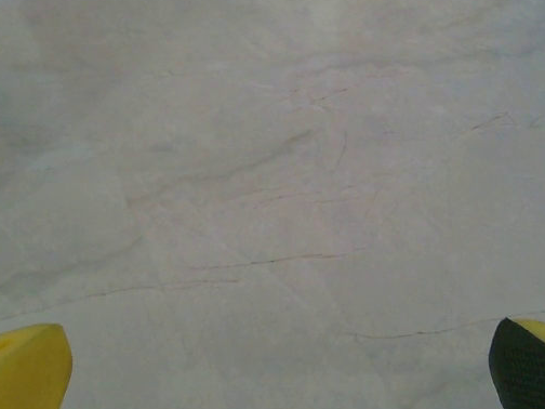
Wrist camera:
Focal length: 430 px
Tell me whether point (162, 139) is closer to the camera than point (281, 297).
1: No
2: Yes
1
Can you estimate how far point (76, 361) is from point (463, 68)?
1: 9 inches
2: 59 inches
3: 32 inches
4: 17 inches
1
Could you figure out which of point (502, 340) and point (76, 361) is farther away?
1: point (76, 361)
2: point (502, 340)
1
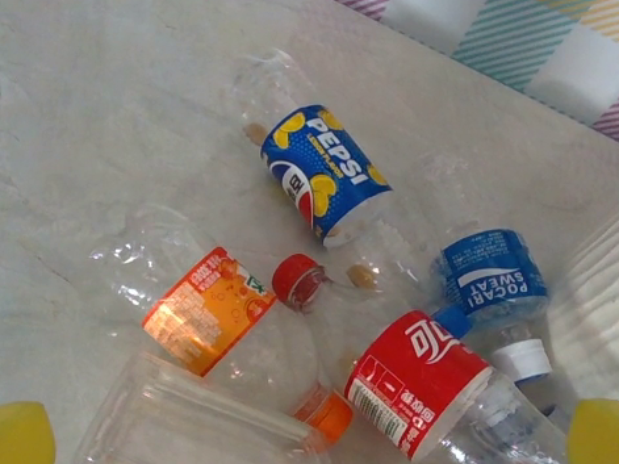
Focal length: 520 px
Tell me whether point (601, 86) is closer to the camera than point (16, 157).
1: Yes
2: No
2
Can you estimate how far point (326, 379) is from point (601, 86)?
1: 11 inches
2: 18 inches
2
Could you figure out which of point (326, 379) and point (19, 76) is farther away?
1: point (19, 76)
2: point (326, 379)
1
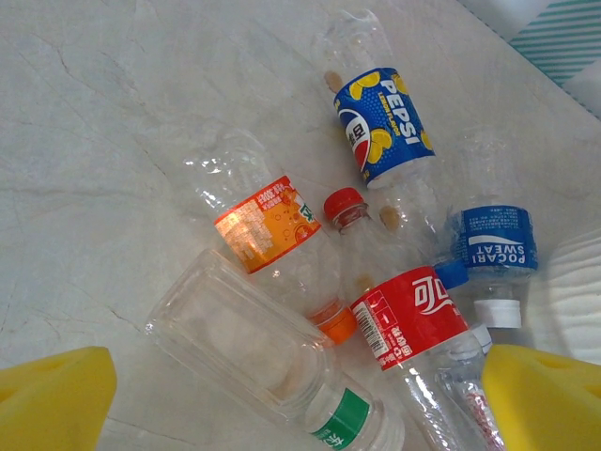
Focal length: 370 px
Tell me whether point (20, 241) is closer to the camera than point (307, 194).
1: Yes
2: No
1
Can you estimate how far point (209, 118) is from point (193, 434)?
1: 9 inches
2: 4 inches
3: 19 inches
1
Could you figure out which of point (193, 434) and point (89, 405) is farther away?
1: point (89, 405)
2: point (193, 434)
2
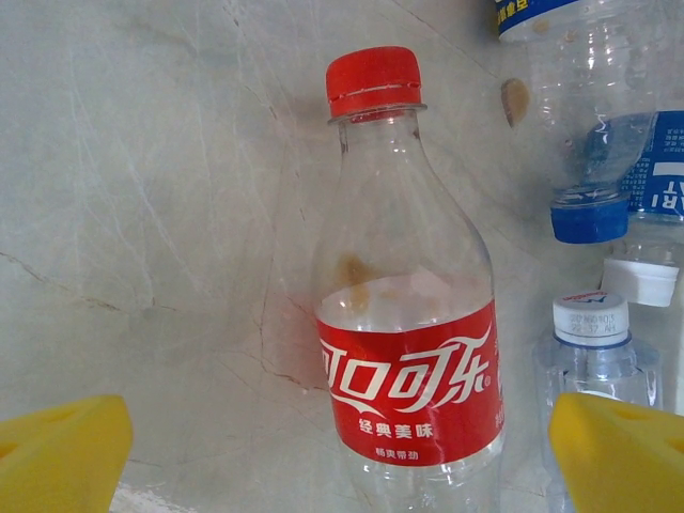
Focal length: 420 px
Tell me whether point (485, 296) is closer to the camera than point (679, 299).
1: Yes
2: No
1
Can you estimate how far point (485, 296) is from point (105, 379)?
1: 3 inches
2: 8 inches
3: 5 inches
3
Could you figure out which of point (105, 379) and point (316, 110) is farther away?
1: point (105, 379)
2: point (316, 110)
2
